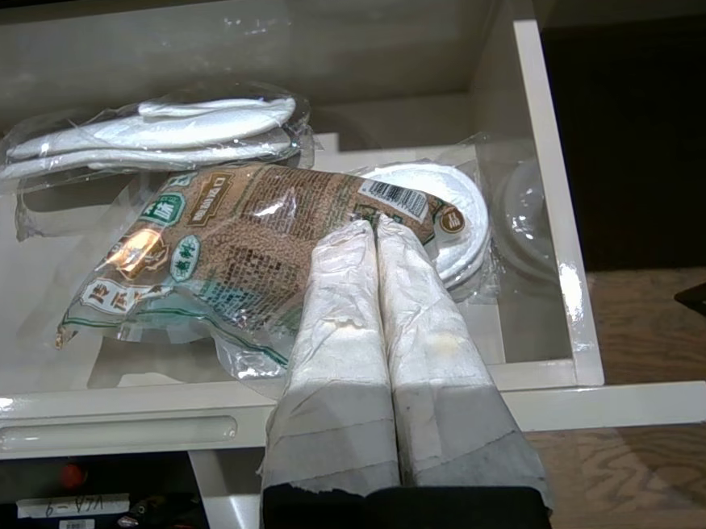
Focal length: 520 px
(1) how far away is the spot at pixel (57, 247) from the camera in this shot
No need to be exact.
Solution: Around 0.48 meters.
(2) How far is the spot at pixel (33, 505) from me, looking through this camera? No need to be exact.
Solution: Around 0.56 meters.
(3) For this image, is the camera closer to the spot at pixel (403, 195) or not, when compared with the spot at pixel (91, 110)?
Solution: Yes.
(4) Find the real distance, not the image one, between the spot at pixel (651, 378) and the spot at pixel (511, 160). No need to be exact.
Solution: Around 0.63 meters.
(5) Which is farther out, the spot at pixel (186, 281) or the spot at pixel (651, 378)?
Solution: The spot at pixel (651, 378).
